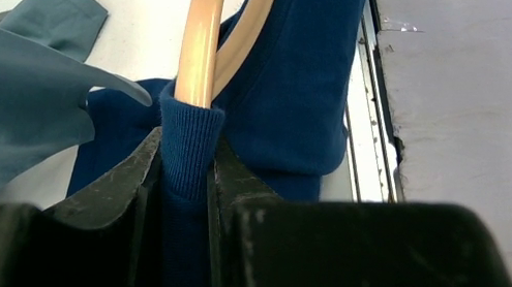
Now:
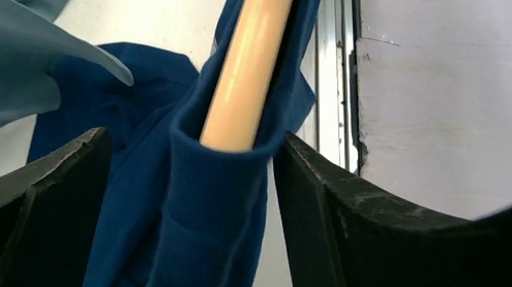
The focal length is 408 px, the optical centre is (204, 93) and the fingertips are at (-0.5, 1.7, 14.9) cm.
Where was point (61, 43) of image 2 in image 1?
[82, 75]
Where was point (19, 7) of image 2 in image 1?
[40, 47]
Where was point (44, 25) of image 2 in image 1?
[65, 60]
